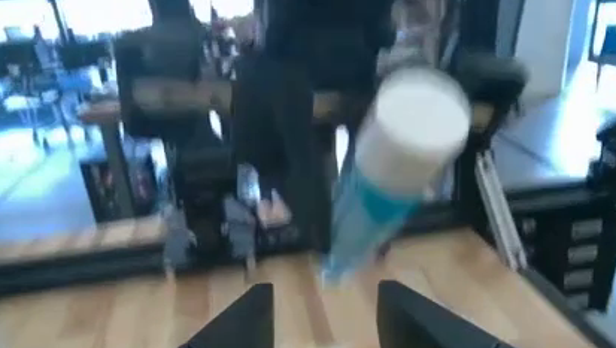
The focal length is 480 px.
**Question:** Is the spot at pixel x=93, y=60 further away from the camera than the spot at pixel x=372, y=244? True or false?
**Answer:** True

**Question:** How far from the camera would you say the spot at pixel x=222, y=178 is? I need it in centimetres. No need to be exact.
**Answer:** 60

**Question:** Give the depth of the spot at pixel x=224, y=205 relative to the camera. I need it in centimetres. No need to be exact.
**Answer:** 64

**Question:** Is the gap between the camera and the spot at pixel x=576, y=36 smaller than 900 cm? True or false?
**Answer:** True

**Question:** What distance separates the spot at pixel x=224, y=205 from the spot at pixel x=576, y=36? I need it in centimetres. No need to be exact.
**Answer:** 461

